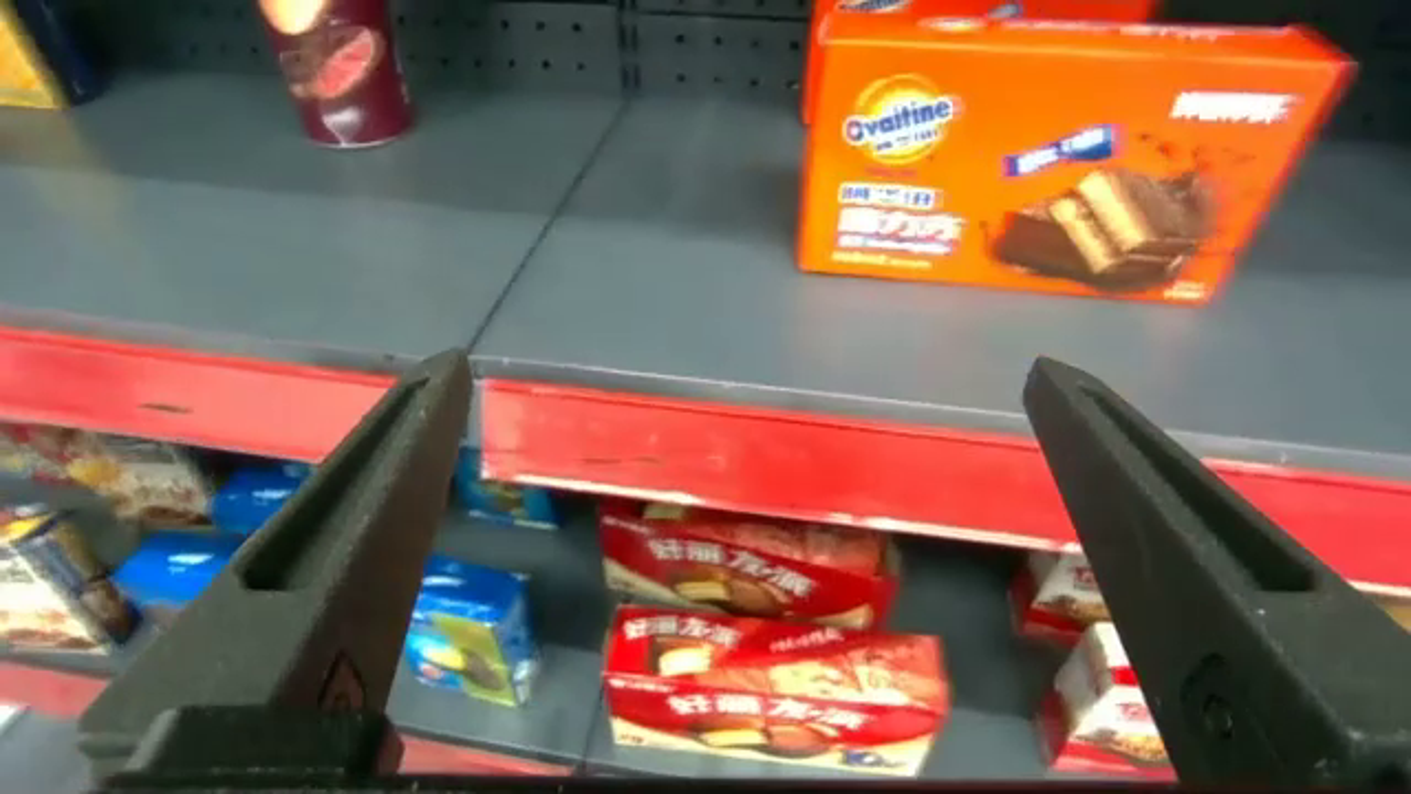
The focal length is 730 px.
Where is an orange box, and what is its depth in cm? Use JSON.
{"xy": [1050, 155], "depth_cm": 28.4}
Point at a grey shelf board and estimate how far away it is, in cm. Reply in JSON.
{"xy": [664, 305], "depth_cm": 31.9}
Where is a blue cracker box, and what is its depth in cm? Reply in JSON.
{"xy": [472, 649], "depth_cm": 55.4}
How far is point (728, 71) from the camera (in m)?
0.493
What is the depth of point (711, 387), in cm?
27.8
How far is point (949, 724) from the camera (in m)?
0.592
